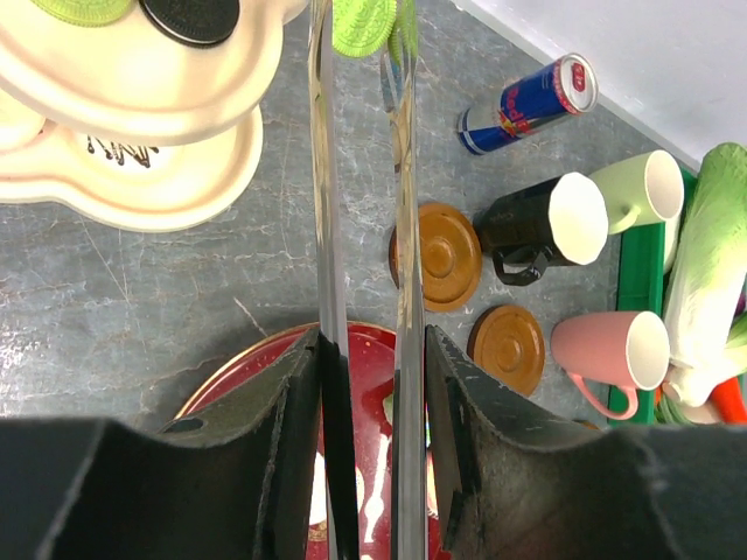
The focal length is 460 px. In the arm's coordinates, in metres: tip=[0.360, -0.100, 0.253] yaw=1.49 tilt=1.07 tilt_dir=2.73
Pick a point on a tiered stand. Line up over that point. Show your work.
Tiered stand: pixel (118, 81)
Spot straight below the gripper: (217, 337)
Offset right in the image ≈ -0.078 m
Offset up in the image ≈ 0.115 m
Image right, in the arm's axes = (cos(yaw), sin(yaw)) = (cos(1.49), sin(1.49)) = (0.081, 0.997)
Image up, in the arm's axes = (-sin(yaw), cos(yaw)) = (-0.997, 0.081)
Move = offset right · image right + offset up · image up = -0.078 · (0.081, 0.997) + 0.115 · (-0.997, 0.081) = (-0.121, -0.068) m
Goal = tip + move = (0.360, -0.100) + (-0.121, -0.068) = (0.239, -0.168) m
Distance to move = √((-0.121)² + (-0.068)²) = 0.139 m
Lined up before moving (within 0.02 m)? 0.139 ≥ 0.02, so no
